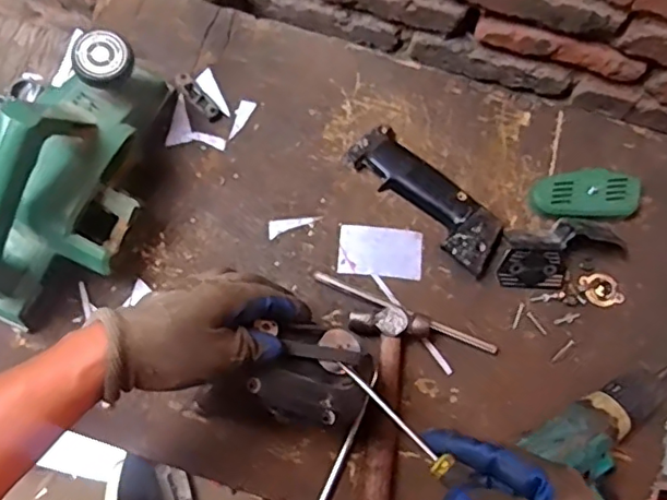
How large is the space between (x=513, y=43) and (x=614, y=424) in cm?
53.5

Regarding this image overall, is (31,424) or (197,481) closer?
(31,424)

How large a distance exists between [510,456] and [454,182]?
314 millimetres

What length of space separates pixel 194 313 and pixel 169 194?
263 mm

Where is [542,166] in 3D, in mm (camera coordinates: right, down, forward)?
(214, -85, 665)

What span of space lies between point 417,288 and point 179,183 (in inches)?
10.34

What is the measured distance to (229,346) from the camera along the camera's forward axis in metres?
0.41

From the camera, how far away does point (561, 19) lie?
809mm

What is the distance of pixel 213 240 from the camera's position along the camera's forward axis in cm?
61.8

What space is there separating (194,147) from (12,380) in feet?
1.13

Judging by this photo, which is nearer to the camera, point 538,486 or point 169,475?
point 538,486

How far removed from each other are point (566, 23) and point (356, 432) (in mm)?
578

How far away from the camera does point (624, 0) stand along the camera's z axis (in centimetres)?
76.7

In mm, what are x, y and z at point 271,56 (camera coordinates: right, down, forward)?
(-69, -208, 688)

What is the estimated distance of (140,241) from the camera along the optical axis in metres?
0.61

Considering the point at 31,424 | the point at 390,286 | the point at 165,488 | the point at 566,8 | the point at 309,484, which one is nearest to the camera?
the point at 31,424

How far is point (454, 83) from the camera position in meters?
0.69

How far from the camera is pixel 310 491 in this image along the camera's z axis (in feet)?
1.79

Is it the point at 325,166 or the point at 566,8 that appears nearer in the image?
the point at 325,166

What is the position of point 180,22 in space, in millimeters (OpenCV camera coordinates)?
(-168, -247, 691)

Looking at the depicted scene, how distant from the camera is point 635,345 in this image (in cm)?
60.6

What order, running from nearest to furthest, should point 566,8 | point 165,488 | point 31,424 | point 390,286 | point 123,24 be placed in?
point 31,424
point 390,286
point 123,24
point 566,8
point 165,488

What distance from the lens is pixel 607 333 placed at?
60.7 centimetres
